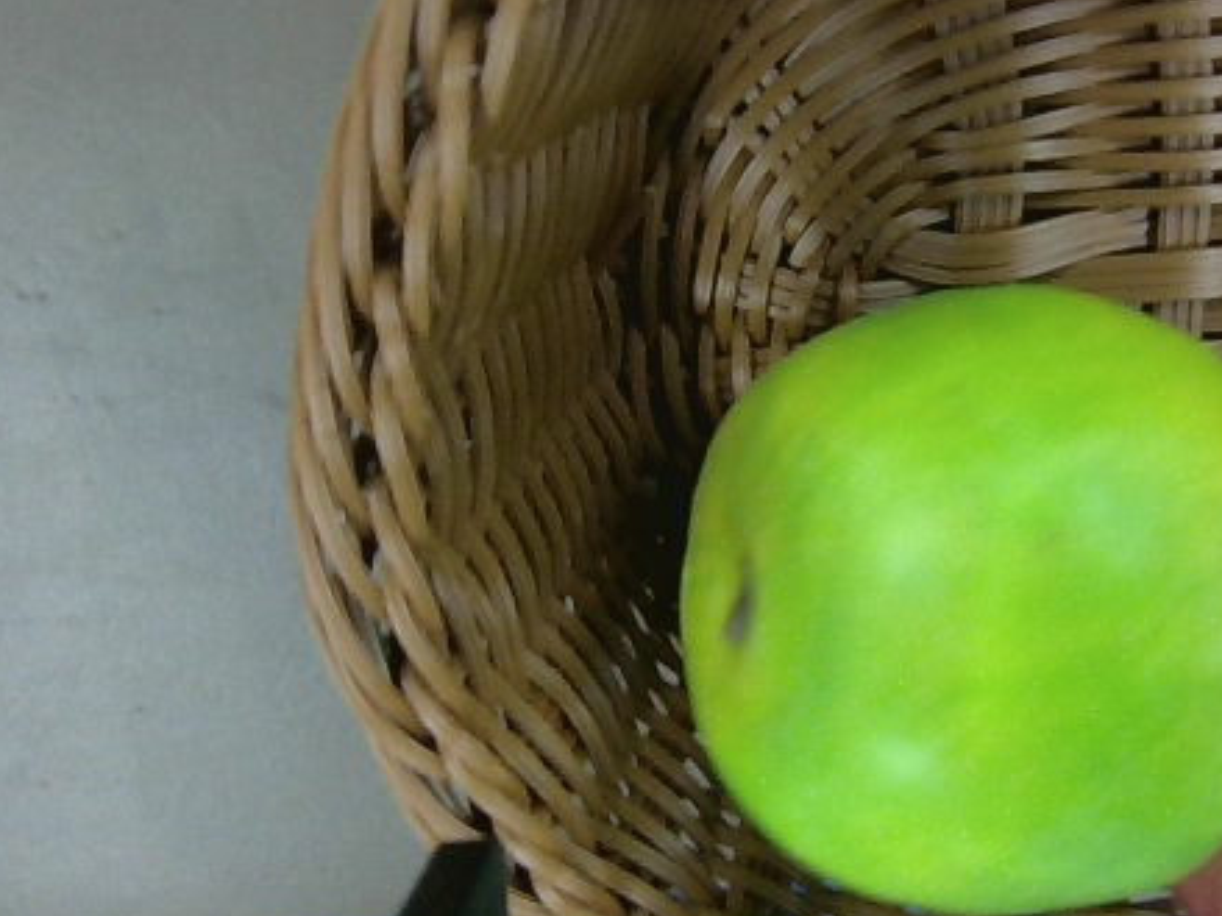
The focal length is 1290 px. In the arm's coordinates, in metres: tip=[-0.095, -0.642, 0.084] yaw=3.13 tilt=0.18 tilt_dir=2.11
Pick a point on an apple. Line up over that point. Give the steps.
Apple: pixel (1006, 569)
Where the gripper would land: (888, 861)
Error right in the picture ≈ 0.012 m
Error up in the picture ≈ 0.042 m
Picture right, in the arm's axes = (cos(yaw), sin(yaw)) = (cos(3.13), sin(3.13)) = (-1.000, 0.012)
Picture up, in the arm's axes = (-sin(yaw), cos(yaw)) = (-0.012, -1.000)
Move = error right × picture right + error up × picture up = 0.012 × (-1.000, 0.012) + 0.042 × (-0.012, -1.000) = (-0.013, -0.042) m
Goal = tip + move = (-0.095, -0.642) + (-0.013, -0.042) = (-0.108, -0.684) m
Length of the move = √((-0.013)² + (-0.042)²) = 0.044 m
Lined up to begin with (within 0.02 m)? 0.044 ≥ 0.02, so no
